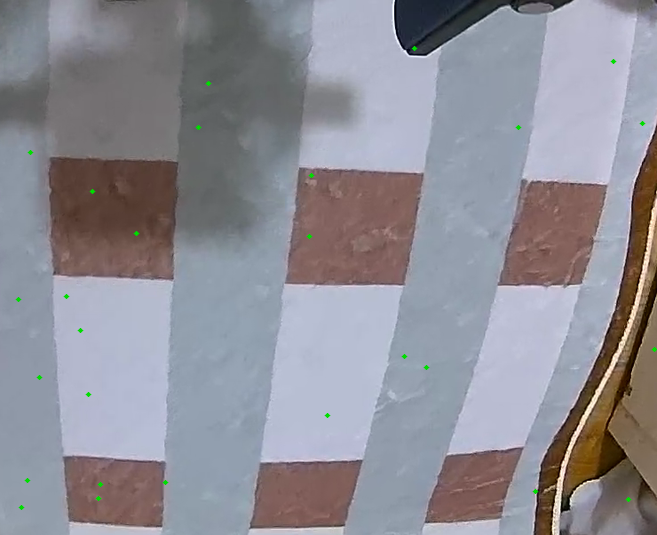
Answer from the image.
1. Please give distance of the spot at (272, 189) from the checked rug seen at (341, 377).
Roughly 0.133 m in a straight line.
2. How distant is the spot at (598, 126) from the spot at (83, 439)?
Somewhere around 0.381 m.
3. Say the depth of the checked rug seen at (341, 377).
0.419 m, roughly.
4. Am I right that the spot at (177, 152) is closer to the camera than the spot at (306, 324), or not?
Yes
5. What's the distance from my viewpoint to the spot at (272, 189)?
The spot at (272, 189) sits about 0.355 m away.
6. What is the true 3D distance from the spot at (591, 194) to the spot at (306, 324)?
Close to 0.198 m.
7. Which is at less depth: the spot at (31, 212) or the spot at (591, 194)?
The spot at (31, 212) is nearer.
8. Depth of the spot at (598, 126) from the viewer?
Close to 0.382 m.
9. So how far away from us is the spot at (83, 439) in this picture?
It's roughly 0.405 m from the lens.
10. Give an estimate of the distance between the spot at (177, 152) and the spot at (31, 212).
I'd say 0.087 m.
